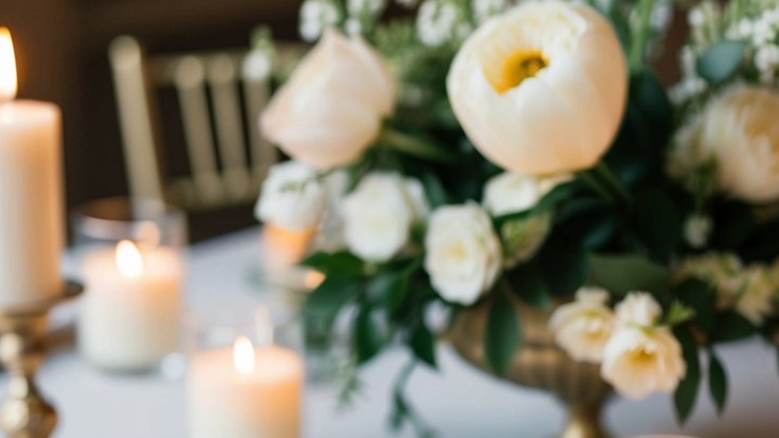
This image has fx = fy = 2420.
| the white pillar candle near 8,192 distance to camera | 1.362 m |
